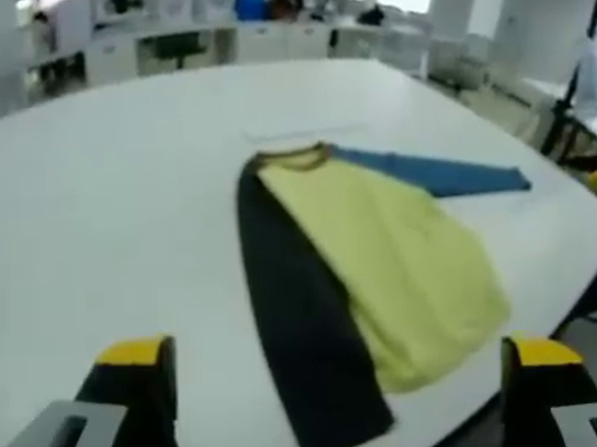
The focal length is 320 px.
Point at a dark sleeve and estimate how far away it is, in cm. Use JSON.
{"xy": [314, 347], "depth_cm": 28.9}
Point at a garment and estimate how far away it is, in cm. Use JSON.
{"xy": [428, 299], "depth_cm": 35.3}
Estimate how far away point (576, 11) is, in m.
2.909
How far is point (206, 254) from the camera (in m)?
0.367
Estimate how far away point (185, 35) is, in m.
2.592
